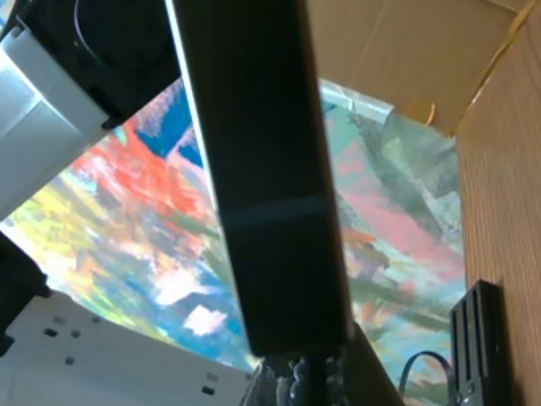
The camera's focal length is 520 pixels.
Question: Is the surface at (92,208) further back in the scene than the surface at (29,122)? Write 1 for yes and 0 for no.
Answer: 1

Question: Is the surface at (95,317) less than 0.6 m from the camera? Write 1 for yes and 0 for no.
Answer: 1

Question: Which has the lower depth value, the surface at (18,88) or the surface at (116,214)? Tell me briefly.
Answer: The surface at (18,88), I think.

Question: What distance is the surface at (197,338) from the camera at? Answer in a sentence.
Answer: That's 1.352 m.

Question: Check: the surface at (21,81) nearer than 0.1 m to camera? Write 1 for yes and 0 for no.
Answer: 0

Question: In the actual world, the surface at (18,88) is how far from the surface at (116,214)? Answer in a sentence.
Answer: My estimate is 0.956 m.

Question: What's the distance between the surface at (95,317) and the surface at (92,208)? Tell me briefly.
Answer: Roughly 0.855 m in a straight line.

